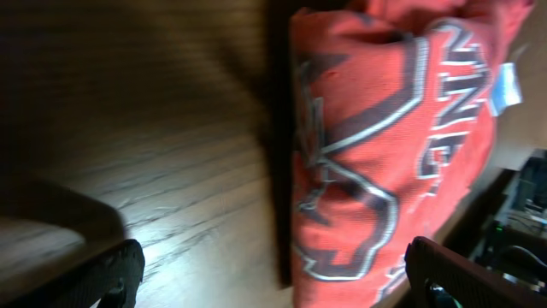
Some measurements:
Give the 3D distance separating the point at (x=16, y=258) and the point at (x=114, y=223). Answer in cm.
approximately 2.6cm
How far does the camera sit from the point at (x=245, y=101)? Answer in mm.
approximately 123mm
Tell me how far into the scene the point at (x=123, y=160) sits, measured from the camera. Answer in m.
approximately 0.095m
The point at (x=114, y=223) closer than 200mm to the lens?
yes
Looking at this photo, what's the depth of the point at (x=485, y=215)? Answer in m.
approximately 0.414m
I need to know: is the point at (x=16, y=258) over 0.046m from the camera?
yes
